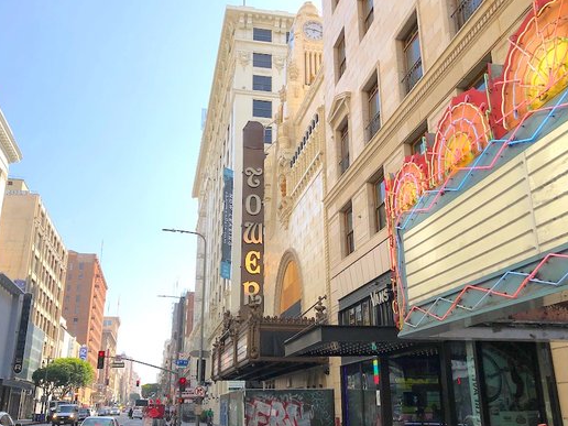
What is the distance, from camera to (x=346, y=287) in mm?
20721

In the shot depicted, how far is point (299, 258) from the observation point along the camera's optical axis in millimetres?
28684

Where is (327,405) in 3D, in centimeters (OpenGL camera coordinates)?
(174, -771, -2148)

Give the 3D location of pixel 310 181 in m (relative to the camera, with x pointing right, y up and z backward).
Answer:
(1.38, 1.63, -27.68)

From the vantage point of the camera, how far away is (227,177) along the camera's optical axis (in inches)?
2093

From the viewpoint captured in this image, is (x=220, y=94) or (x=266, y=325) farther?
(x=220, y=94)

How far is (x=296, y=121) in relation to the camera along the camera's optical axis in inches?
1301

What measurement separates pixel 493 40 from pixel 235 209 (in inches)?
1565

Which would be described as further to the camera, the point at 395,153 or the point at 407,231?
the point at 395,153

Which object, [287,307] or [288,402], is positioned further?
[287,307]

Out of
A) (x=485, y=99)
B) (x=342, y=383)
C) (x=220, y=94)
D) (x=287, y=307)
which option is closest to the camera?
(x=485, y=99)

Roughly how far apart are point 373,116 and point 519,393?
444 inches

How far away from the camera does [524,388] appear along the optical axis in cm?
1163

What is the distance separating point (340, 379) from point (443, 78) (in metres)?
12.4

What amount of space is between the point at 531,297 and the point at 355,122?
15.4 m

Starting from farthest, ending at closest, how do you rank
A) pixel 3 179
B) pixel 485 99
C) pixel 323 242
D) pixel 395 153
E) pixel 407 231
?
pixel 3 179
pixel 323 242
pixel 395 153
pixel 407 231
pixel 485 99

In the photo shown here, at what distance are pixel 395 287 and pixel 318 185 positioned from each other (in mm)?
14739

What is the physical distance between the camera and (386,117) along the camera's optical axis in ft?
58.7

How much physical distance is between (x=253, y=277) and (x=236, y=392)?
32.2 ft

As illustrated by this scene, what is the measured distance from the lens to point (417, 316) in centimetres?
969

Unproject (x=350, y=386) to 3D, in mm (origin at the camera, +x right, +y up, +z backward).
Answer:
(2541, -6638, -20527)

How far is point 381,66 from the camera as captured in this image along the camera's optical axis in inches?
742

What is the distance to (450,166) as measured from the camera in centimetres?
892
